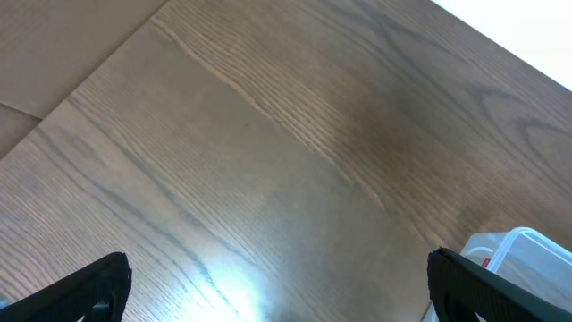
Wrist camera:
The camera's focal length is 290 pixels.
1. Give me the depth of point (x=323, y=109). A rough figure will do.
47 cm
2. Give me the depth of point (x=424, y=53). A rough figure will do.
49 cm
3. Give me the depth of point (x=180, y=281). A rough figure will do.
42 cm
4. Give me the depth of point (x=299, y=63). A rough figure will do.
49 cm
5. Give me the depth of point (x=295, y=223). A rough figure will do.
43 cm
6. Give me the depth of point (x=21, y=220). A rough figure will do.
44 cm
